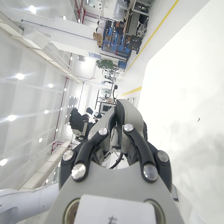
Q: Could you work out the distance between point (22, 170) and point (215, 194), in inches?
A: About 267.4 inches.
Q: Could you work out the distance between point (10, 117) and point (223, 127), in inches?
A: About 224.0 inches.
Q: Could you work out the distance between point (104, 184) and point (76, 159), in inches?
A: About 1.0 inches.
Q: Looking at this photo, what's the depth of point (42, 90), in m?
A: About 5.294 metres.
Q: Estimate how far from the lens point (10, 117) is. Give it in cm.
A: About 398.2 centimetres.
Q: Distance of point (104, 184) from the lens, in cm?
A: About 6.1 centimetres.
